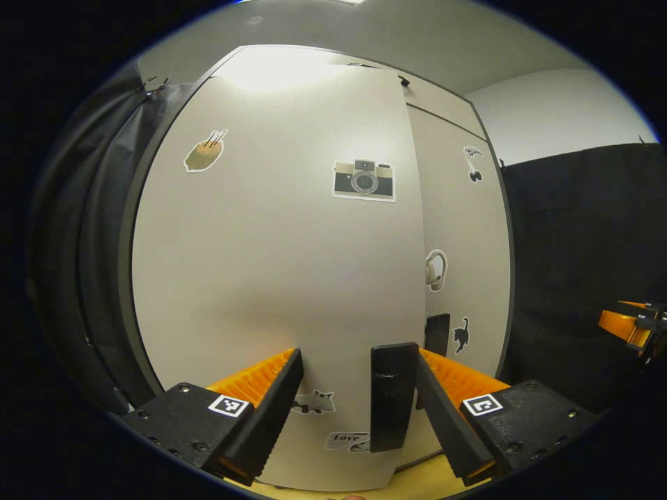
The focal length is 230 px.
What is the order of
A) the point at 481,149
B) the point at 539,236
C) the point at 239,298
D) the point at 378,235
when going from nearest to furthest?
the point at 239,298
the point at 378,235
the point at 481,149
the point at 539,236

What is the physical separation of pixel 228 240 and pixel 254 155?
0.236 feet

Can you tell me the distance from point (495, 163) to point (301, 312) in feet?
1.384

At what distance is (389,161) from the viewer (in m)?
0.158

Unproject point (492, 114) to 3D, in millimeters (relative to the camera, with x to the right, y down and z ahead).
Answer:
(1562, -1592, 1397)

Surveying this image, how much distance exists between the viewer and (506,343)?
261mm

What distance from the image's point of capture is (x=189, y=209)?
12.9 cm

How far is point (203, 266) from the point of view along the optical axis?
126mm

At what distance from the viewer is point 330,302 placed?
137 millimetres

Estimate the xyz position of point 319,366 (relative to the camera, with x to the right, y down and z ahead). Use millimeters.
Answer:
(-11, 88, 129)

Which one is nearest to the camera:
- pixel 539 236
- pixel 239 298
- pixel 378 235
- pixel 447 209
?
pixel 239 298

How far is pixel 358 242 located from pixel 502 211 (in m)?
0.308

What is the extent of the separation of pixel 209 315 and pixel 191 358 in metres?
0.044

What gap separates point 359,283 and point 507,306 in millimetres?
310

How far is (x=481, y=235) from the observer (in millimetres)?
266

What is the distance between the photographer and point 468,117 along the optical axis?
0.309 metres

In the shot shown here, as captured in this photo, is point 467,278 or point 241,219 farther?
point 467,278

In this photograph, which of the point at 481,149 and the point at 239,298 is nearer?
the point at 239,298

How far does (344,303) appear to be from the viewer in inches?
5.43

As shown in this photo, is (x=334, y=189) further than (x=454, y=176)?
No

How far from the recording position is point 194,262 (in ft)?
0.411

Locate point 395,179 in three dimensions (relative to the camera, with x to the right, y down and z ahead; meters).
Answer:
(0.046, -0.061, 0.156)

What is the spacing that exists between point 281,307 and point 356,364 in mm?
67
